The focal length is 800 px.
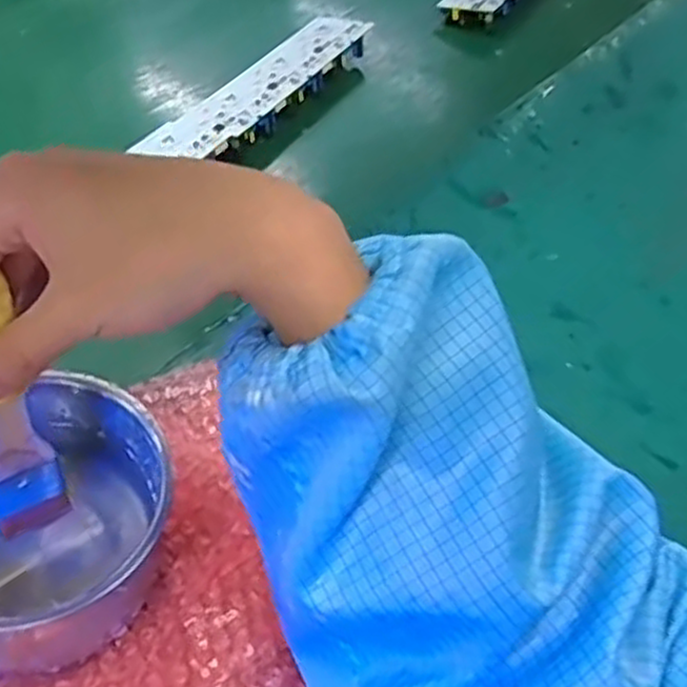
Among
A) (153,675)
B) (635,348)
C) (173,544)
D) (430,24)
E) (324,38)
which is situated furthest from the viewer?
(430,24)

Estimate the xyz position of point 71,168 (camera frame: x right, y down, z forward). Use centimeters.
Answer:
(-8.9, -5.7, 25.6)

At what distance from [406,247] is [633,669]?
0.157m

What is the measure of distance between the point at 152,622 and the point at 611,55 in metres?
0.698

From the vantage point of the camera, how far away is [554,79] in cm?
74.1

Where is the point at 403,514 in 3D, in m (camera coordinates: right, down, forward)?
(0.020, 0.058, 0.273)

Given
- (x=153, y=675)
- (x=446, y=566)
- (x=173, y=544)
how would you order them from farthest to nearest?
1. (x=173, y=544)
2. (x=153, y=675)
3. (x=446, y=566)

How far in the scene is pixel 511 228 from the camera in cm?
61.2

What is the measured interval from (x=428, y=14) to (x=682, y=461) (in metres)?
0.582

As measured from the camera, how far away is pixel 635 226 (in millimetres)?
623

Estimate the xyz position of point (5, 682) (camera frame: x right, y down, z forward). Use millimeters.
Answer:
(-145, 145, 337)

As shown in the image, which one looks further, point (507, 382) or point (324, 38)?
point (324, 38)

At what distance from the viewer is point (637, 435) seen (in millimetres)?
494

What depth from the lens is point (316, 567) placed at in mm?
280

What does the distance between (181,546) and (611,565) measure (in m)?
0.203

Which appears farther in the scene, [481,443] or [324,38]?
[324,38]

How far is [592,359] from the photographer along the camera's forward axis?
0.529m

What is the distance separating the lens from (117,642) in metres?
0.351

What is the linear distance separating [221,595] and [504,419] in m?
0.175

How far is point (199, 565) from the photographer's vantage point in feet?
1.261

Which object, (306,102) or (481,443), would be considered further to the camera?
(306,102)

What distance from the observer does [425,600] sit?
0.264 m

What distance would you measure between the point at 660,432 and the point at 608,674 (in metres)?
0.261
